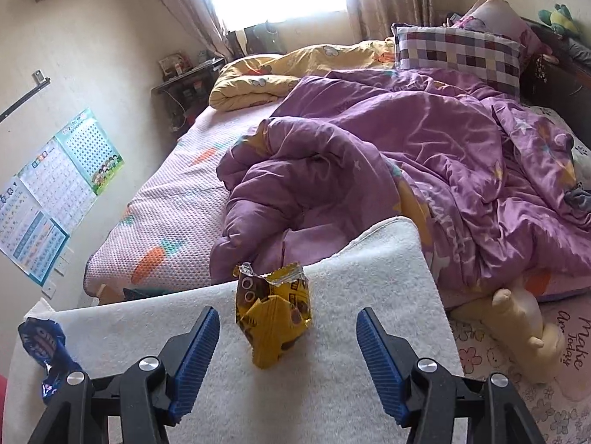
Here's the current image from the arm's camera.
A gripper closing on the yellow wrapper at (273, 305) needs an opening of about 1.6 in.
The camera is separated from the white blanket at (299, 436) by 4.5 in.
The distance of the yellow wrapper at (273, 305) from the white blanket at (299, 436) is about 2.9 in.
